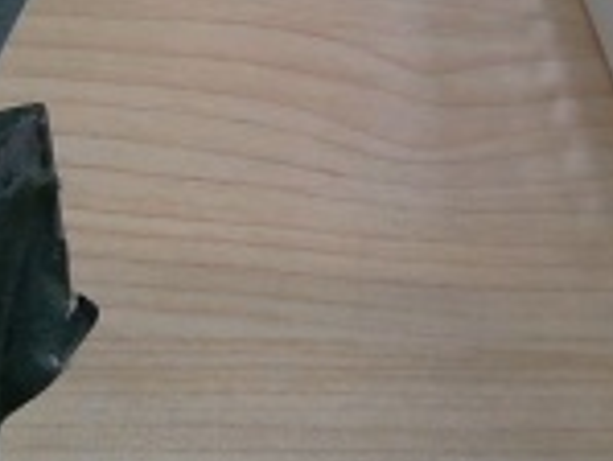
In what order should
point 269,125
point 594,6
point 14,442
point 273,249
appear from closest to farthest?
point 14,442 < point 273,249 < point 269,125 < point 594,6

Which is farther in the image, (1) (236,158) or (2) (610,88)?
(2) (610,88)

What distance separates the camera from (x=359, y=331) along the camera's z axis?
146 mm

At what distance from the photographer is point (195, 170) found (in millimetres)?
168

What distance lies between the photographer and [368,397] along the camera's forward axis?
0.138m

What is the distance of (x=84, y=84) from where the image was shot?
0.183 metres

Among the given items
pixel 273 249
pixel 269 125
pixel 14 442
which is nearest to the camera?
pixel 14 442

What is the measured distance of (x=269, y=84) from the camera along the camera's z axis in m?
0.187

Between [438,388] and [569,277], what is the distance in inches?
1.36

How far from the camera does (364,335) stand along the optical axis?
0.479 feet

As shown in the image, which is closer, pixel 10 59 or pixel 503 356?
pixel 503 356

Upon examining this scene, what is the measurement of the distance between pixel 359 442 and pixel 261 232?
4.3 cm

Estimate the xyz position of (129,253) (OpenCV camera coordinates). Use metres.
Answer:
(-0.029, 0.003, 0.155)

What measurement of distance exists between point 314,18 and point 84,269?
8.5 centimetres

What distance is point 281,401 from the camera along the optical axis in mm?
137

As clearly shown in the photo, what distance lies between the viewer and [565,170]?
175 mm

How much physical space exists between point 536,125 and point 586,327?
5.2 centimetres

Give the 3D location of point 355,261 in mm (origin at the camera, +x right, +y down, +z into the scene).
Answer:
(9, 5, 156)

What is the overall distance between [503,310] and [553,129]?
0.166 ft

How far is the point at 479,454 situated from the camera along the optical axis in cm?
13.3

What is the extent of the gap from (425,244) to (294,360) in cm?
3.4

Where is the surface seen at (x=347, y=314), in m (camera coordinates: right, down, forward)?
(0.007, 0.014, 0.148)

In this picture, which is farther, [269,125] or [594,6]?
[594,6]
